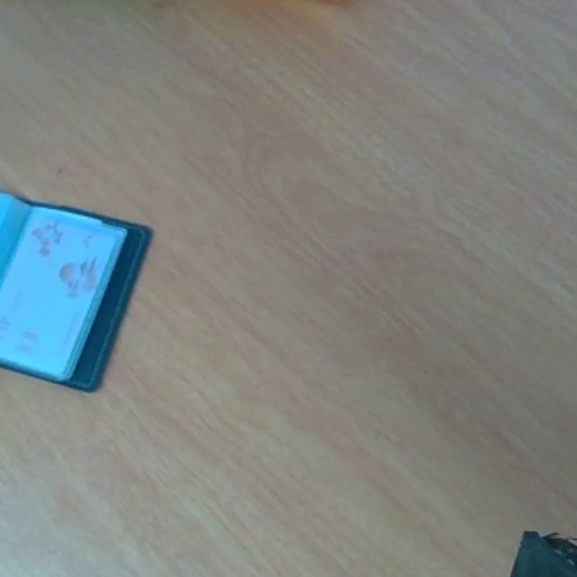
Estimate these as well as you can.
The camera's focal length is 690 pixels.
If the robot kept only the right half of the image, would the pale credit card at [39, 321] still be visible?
No.
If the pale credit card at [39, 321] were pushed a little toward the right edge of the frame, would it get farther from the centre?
No.
